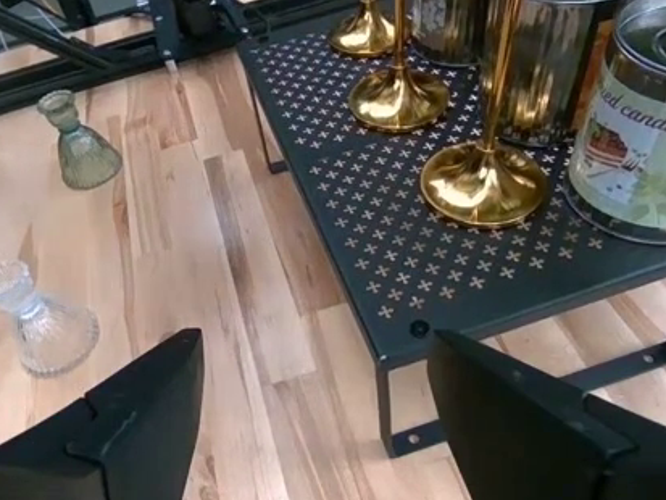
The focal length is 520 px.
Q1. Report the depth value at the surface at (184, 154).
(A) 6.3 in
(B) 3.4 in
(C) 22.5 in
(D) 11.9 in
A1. (C)

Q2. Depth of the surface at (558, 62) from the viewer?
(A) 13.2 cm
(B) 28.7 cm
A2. (B)

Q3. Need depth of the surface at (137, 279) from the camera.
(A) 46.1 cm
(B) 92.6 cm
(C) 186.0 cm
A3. (A)

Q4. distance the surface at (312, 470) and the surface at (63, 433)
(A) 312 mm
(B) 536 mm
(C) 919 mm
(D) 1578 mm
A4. (A)

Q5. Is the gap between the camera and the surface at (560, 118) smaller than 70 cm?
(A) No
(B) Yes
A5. (B)

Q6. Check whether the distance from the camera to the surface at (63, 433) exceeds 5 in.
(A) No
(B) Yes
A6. (A)

